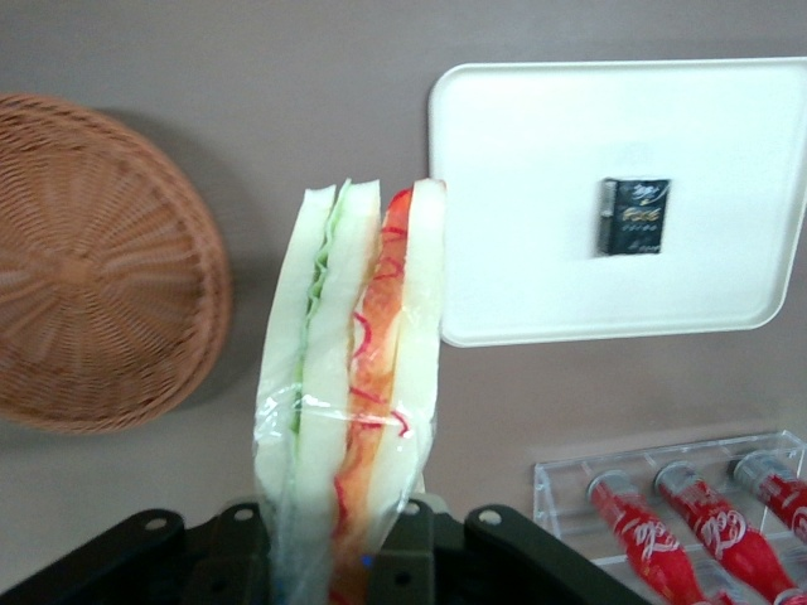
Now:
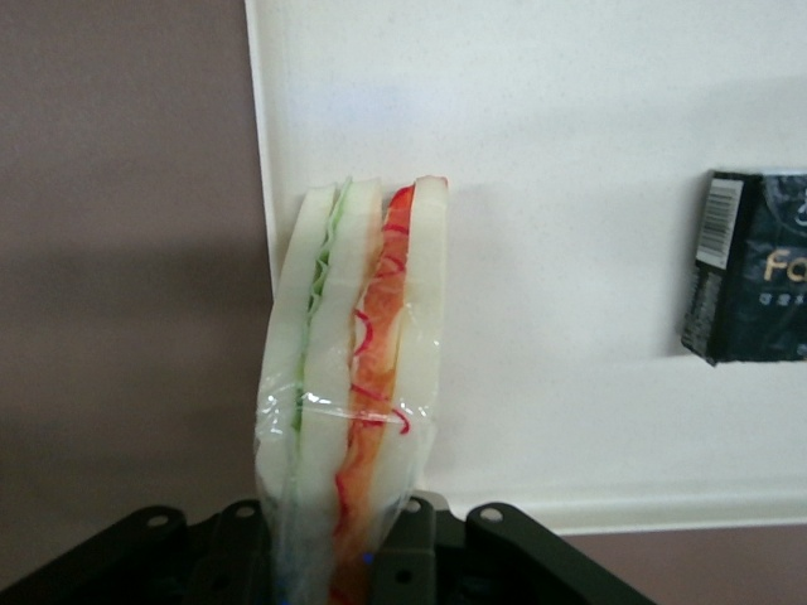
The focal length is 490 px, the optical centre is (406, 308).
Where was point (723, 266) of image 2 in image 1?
[611, 215]
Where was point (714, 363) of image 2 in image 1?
[610, 255]
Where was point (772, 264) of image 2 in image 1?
[626, 214]
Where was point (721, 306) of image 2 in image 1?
[610, 232]
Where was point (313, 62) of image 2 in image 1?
[449, 139]
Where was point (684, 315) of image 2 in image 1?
[599, 239]
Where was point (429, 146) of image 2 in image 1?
[492, 170]
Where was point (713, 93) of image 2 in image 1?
[604, 147]
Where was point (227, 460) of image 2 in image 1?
hidden
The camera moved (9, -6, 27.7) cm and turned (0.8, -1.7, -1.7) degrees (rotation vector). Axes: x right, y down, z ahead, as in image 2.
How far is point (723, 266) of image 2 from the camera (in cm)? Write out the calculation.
Match in image 1: (611, 215)
Lens distortion: small
With the camera's turn undone = (611, 215) rotated by (-0.8, 1.7, 1.7) degrees = (630, 227)
Shift in x = 630 - 723 = -93 px
Pixels from centre = 630 - 406 = 224 px
Depth = (focal length * move right - pixels from centre * move ahead) / shift = (490 * 9 - 224 * 27.7) / (-93) = (4410 - 6204.8) / (-93) = -1794.8 / (-93) = 19.3 cm
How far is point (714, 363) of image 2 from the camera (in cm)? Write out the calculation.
Match in image 1: (610, 255)
Lens distortion: small
With the camera's turn undone = (610, 255) rotated by (-0.8, 1.7, 1.7) degrees = (628, 268)
Shift in y = 268 - 363 = -95 px
Pixels from centre = 268 - 308 = -40 px
Depth = (focal length * move down - pixels from centre * move ahead) / shift = (490 * (-6) - (-40) * 27.7) / (-95) = (-2940 - (-1108)) / (-95) = -1832 / (-95) = 19.3 cm
